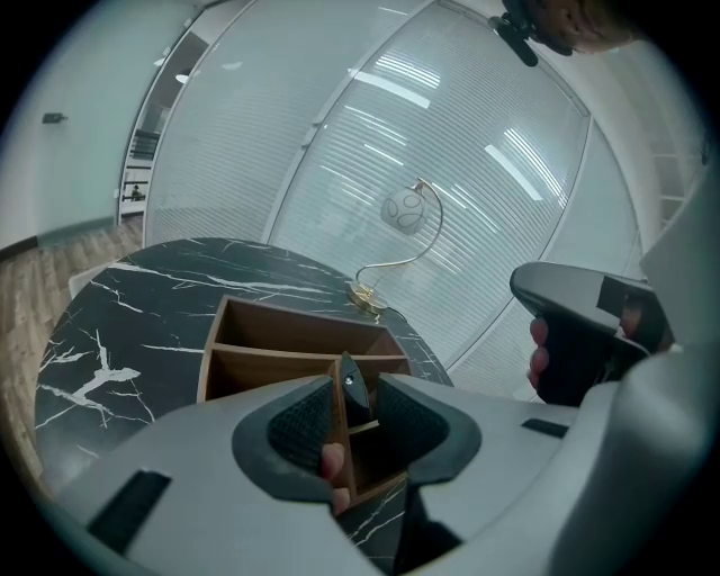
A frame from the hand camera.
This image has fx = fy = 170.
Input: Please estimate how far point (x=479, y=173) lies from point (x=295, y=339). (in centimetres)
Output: 81.1 cm.
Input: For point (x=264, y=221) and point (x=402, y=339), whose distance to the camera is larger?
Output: Point (x=264, y=221).
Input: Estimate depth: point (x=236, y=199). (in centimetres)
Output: 61.3 cm.
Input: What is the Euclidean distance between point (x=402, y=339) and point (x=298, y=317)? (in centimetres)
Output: 38.3 cm.
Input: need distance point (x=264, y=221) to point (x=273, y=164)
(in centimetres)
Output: 23.7 cm.
